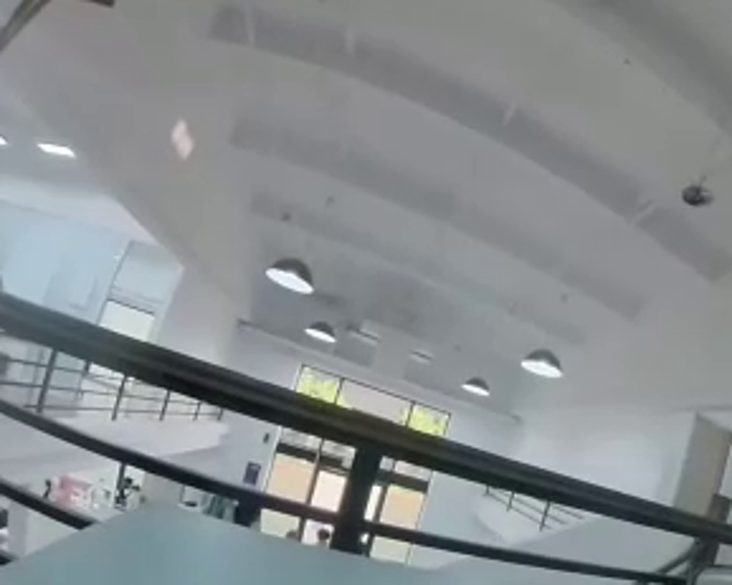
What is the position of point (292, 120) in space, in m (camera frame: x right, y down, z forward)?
(-0.863, -1.864, 4.586)

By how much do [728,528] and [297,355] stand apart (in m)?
6.796

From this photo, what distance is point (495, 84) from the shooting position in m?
3.294

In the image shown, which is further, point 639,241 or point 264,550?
point 639,241

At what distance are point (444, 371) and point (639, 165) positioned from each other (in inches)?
183.31

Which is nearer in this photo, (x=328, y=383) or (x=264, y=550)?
(x=264, y=550)

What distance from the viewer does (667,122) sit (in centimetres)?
251.6

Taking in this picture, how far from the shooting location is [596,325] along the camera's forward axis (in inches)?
194.80

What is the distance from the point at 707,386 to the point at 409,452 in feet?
12.958

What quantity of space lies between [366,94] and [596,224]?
8.771 ft

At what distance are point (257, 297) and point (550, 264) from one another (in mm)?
4769

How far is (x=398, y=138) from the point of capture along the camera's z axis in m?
4.292

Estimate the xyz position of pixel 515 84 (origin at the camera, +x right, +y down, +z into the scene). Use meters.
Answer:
(1.083, -1.838, 3.181)

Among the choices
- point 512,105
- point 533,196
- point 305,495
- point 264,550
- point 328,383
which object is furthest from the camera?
point 328,383

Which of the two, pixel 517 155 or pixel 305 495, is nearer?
pixel 517 155

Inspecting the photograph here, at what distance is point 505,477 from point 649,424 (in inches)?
167.25

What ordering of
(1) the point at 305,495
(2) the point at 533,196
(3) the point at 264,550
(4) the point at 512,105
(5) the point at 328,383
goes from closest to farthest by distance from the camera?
(3) the point at 264,550 → (4) the point at 512,105 → (2) the point at 533,196 → (1) the point at 305,495 → (5) the point at 328,383

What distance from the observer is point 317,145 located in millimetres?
4805

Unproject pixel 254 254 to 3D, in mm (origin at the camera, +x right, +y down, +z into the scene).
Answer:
(-1680, -600, 6456)

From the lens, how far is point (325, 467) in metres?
6.014

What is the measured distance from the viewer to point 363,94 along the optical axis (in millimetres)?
4005

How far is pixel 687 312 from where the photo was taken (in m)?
3.565

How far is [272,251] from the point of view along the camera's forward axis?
6311 mm
